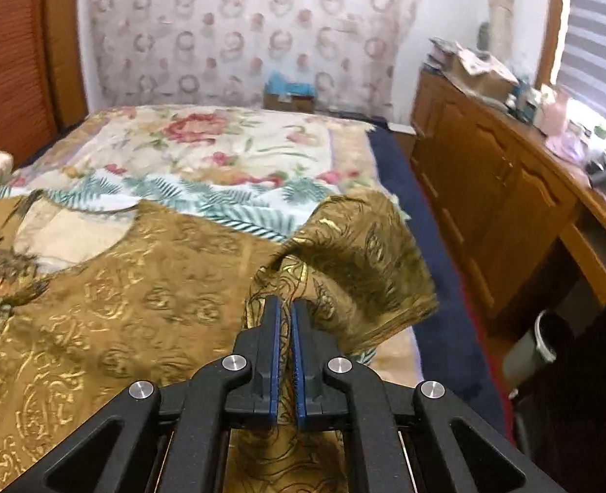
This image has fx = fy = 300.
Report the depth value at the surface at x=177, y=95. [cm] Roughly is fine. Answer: around 176 cm
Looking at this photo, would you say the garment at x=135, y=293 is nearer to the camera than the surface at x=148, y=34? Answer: yes
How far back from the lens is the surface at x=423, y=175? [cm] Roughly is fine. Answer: around 180 cm
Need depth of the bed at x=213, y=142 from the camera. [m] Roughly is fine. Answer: around 1.01 m
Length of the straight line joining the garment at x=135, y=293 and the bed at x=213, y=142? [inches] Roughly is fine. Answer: around 36 in
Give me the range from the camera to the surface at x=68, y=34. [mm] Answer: around 1140 mm
